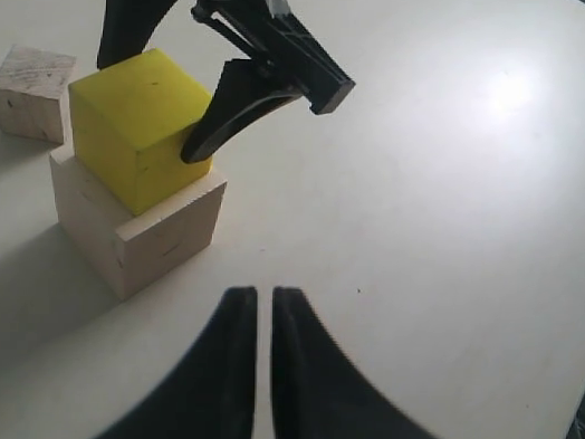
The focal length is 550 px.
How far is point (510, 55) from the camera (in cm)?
66.8
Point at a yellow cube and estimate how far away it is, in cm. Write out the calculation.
Position in the image: (136, 108)
Endpoints: (108, 68), (182, 188)
Span in the image = sqrt((182 - 108)^2 + (188 - 68)^2) = 141 px
Real span ≈ 8.2 cm
Distance = focal length * real span / span in the image = 550 * 8.2 / 141 = 32.0 cm
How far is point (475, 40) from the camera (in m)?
0.670
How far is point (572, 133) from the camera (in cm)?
59.6
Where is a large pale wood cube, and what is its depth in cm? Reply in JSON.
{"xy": [131, 250], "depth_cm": 32.5}
